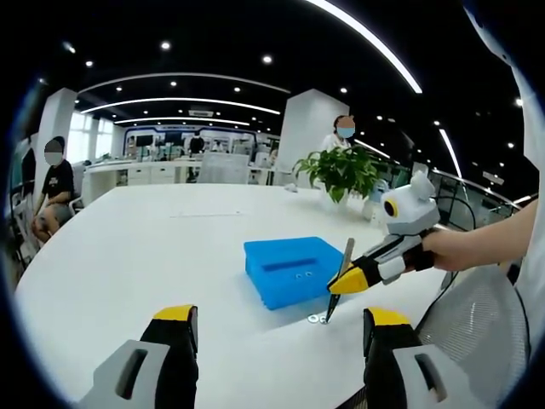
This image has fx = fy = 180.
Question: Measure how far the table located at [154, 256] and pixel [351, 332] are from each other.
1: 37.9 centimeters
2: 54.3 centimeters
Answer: 1

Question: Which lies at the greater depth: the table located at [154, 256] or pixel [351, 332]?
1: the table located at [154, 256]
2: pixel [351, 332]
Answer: 1

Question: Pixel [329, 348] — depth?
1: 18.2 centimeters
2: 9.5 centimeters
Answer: 1

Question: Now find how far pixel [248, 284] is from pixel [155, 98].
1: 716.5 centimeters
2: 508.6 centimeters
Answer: 2

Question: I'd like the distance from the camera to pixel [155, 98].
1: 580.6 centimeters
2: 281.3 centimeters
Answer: 2

